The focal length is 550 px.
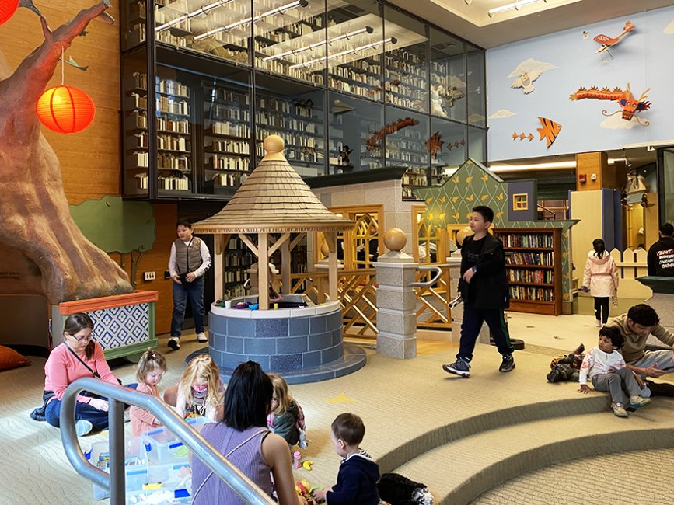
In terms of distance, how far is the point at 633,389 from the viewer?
4.62 meters

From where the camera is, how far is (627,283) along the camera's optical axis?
451 inches

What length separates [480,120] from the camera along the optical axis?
13.4 metres

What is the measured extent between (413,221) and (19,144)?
5.38 m

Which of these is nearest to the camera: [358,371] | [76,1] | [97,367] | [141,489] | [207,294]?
[141,489]

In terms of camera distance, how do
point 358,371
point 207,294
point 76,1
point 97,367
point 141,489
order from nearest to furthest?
point 141,489, point 97,367, point 358,371, point 76,1, point 207,294

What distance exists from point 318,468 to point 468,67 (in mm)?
12053

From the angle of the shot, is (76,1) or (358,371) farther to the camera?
(76,1)

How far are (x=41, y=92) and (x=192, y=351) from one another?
3214 millimetres

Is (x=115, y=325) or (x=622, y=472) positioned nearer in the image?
(x=622, y=472)

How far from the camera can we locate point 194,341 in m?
7.24

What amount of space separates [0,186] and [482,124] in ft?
36.1

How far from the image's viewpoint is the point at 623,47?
1153cm

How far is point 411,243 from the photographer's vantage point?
8.49m

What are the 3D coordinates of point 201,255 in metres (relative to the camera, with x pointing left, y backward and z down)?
(1.73, -6.96, 0.04)

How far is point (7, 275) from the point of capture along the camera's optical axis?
6.06m

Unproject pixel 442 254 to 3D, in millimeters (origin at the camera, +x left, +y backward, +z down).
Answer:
(-1811, -9423, 33)

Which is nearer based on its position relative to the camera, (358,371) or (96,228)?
(358,371)

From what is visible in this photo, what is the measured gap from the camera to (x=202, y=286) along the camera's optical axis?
7.10 m

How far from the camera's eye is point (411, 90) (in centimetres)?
1176

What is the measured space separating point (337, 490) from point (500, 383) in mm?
2821

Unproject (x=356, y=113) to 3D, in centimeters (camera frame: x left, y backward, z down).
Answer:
(-37, -1048, -267)

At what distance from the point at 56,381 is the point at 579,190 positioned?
1125cm
